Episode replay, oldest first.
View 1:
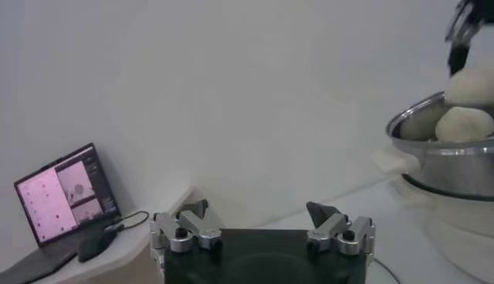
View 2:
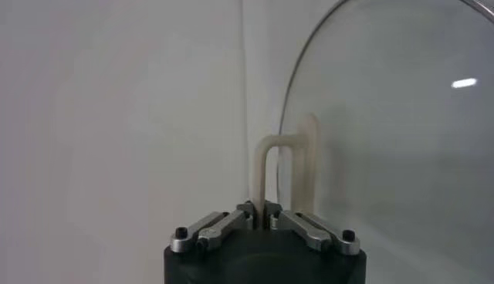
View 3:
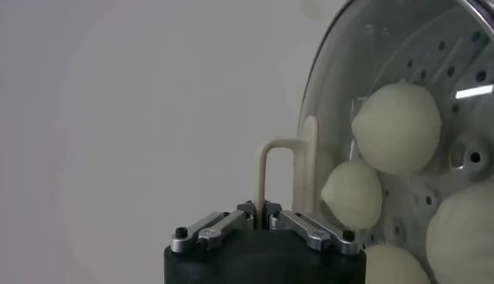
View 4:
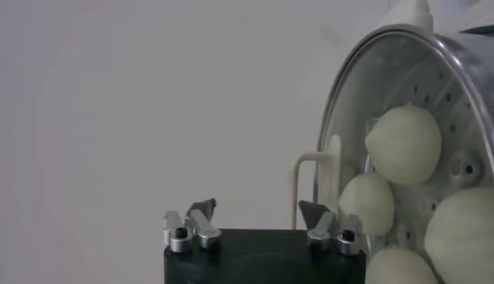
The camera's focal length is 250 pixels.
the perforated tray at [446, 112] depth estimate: 24.0 centimeters.
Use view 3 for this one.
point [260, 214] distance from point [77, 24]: 54.4 centimeters.
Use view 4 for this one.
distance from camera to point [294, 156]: 57.9 centimeters.
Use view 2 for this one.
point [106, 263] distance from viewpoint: 50.7 centimeters.
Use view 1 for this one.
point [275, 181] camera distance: 76.7 centimeters.
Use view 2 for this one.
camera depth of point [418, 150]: 15.9 centimeters.
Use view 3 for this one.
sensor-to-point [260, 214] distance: 21.0 centimeters.
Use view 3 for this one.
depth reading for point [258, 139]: 52.9 centimeters.
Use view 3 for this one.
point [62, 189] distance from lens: 51.5 centimeters.
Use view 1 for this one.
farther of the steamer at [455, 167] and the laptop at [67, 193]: The laptop.
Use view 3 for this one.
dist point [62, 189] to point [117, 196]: 11.5 centimeters.
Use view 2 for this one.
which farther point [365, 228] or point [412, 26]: Point [365, 228].
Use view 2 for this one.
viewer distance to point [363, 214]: 21.1 centimeters.
